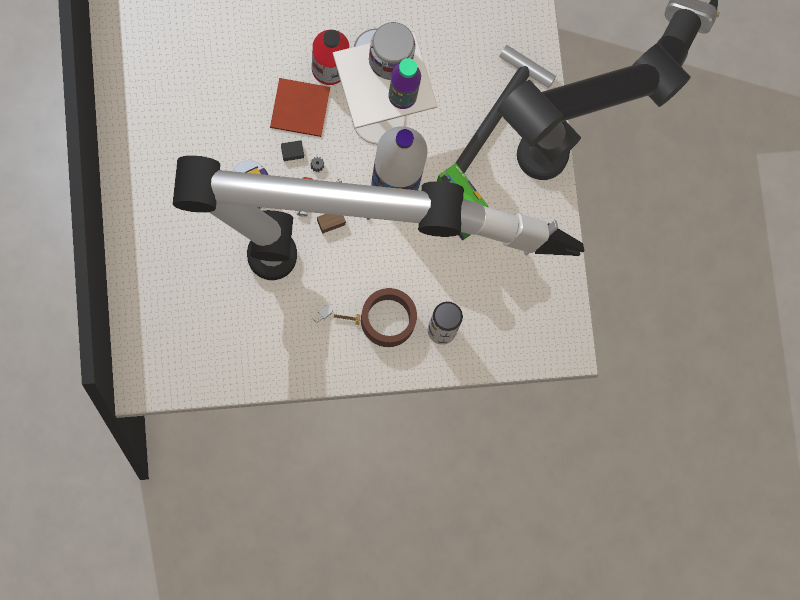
Query: Estimate the distance from the camera to the hammer at (492, 117). Use feet.
Result: 11.8
Query: Find the depth of the bottle at (326, 57). Use feet.
Result: 11.5
Query: Work out how far the block at (330, 222) is from the camera's viewpoint. Use feet.
Result: 11.6
Query: distance from camera to point (277, 98) (feet)?
Result: 11.8
